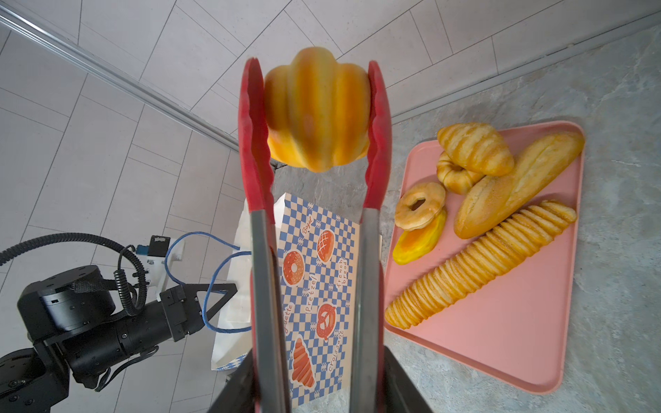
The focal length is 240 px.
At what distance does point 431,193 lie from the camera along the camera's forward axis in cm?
45.1

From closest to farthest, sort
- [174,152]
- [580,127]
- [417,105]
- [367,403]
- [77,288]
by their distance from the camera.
[367,403] → [77,288] → [580,127] → [417,105] → [174,152]

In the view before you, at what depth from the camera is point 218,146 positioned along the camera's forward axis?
811mm

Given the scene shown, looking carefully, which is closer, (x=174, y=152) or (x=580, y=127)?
(x=580, y=127)

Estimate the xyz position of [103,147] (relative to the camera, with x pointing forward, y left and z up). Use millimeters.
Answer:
(584, 578, 140)

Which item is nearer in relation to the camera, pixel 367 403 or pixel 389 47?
pixel 367 403

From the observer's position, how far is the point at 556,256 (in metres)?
0.353

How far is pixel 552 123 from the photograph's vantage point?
0.401 meters

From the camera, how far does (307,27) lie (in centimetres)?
45.8

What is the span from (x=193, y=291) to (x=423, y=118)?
570 millimetres

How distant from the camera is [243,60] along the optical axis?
1.759 feet

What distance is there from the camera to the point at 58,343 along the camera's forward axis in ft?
0.826

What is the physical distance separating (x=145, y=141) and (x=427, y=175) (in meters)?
0.747

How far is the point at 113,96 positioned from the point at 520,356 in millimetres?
998

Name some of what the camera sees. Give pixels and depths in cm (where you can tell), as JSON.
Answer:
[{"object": "flat yellow pastry", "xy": [416, 245], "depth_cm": 44.2}, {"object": "ridged bun", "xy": [316, 114], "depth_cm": 10.7}, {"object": "blue cord handle", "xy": [206, 301]}]

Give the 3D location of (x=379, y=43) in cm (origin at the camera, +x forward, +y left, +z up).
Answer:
(47.4, -9.3, 28.8)

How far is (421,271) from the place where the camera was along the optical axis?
464mm

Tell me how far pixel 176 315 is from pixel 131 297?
0.065 metres
